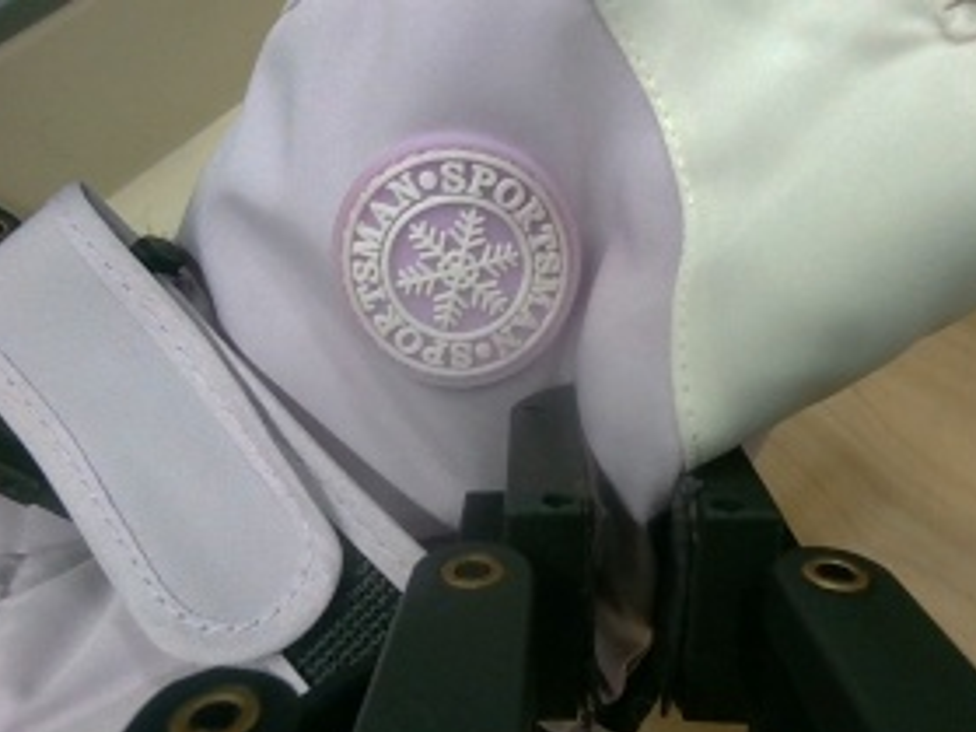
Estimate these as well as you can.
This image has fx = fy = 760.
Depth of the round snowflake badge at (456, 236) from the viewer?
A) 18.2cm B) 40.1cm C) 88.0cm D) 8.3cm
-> D
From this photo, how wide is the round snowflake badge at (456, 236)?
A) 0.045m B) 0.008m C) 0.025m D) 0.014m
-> C
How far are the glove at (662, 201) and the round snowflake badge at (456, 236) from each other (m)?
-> 0.022m
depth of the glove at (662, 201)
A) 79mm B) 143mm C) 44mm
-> A
